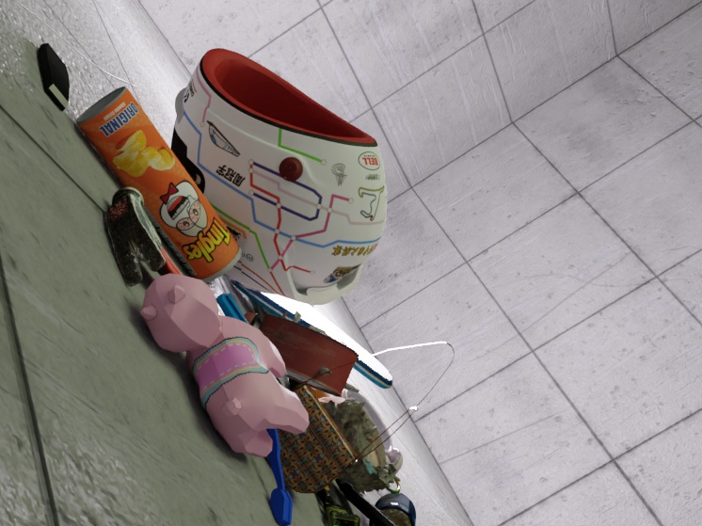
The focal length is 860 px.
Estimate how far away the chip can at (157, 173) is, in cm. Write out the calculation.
Opposite edges: (98, 101), (227, 272)
Actual size across the view ≈ 22.4 cm
Size in the image = √((227 - 98)² + (272 - 101)²) = 214 px
Distance = focal length · actual size / size in the image = 860 · 22.4 / 214 = 90.0 cm
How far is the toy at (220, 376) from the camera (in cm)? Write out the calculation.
Opposite edges: (153, 279), (271, 450)
Actual size across the view ≈ 16.5 cm
Size in the image = √((271 - 153)² + (450 - 279)²) = 208 px
Distance = focal length · actual size / size in the image = 860 · 16.5 / 208 = 68.2 cm
